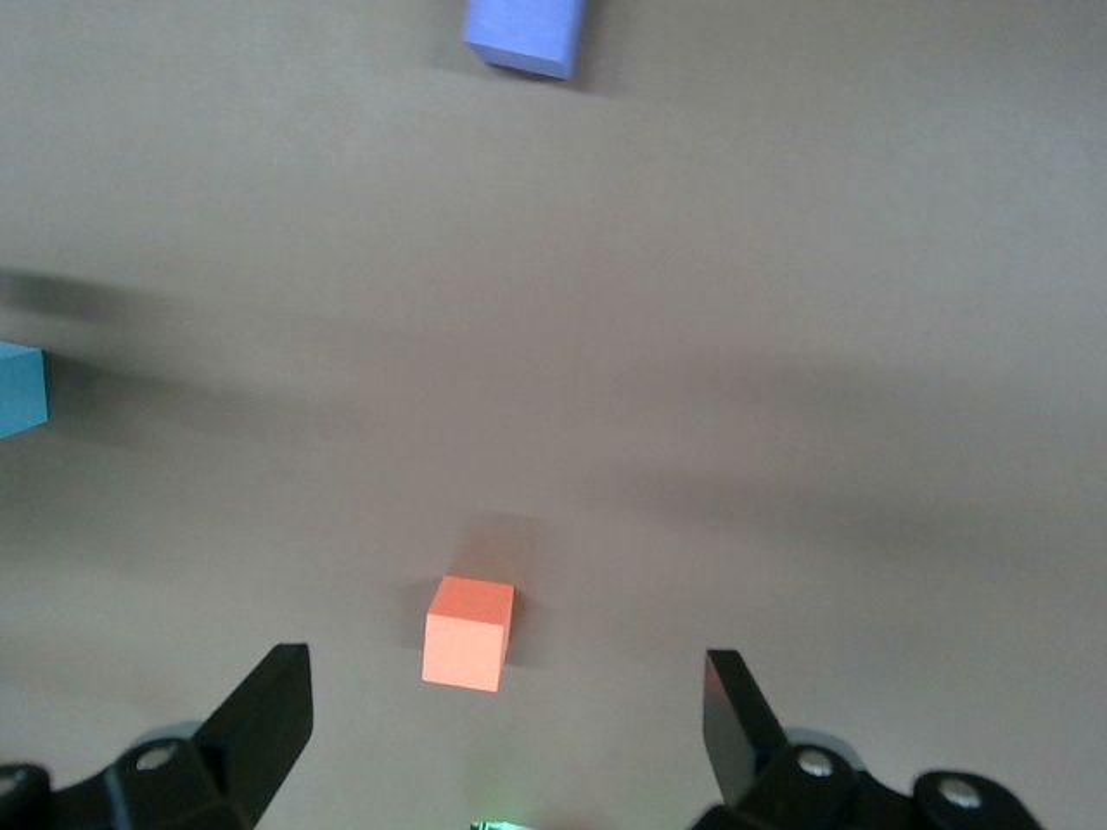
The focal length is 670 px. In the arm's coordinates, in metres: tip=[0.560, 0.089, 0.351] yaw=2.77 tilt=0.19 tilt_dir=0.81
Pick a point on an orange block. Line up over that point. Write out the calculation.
Orange block: pixel (469, 632)
Spot straight below the gripper: (573, 360)
Gap right in the image ≈ -0.079 m
Gap up in the image ≈ -0.202 m
Image right, in the arm's axes = (cos(yaw), sin(yaw)) = (cos(2.77), sin(2.77)) = (-0.932, 0.363)
Image up, in the arm's axes = (-sin(yaw), cos(yaw)) = (-0.363, -0.932)
Move = gap right · image right + gap up · image up = -0.079 · (-0.932, 0.363) + (-0.202) · (-0.363, -0.932) = (0.147, 0.160) m
Goal = tip + move = (0.560, 0.089) + (0.147, 0.160) = (0.707, 0.249) m
Distance to move = √(0.147² + 0.160²) = 0.217 m
Lined up already (within 0.02 m)? 0.217 ≥ 0.02, so no
